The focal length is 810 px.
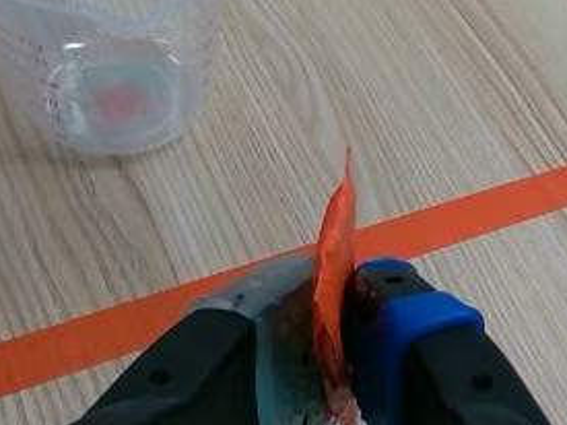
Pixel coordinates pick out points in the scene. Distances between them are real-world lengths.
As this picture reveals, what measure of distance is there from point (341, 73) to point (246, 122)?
0.054 meters

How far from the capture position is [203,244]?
1.063ft

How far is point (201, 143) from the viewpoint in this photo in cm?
35.1

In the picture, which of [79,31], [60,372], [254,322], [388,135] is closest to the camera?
[254,322]

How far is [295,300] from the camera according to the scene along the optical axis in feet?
0.375

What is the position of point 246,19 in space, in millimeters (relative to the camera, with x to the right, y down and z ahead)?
(-16, -90, 394)

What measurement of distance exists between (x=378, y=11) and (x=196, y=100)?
120 millimetres

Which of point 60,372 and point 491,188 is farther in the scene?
point 491,188

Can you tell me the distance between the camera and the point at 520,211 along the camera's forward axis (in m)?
0.344

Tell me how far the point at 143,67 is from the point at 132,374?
208 mm

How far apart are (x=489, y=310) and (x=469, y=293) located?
11 millimetres

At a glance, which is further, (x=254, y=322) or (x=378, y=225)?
(x=378, y=225)

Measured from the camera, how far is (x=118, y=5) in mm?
388

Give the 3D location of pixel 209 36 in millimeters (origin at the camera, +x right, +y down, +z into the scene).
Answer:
(-26, -64, 308)

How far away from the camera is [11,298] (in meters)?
0.306

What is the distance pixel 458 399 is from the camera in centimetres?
8.4

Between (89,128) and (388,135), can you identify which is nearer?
(89,128)

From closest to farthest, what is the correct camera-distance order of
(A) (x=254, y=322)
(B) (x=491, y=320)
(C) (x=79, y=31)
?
(A) (x=254, y=322)
(C) (x=79, y=31)
(B) (x=491, y=320)

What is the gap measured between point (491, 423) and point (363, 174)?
0.275 m

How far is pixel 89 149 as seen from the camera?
1.089 feet

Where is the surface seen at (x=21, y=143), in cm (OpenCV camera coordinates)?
(-10.2, -2.7, 34.4)

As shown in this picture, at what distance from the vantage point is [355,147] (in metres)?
0.357

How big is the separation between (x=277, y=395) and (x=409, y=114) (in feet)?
0.900
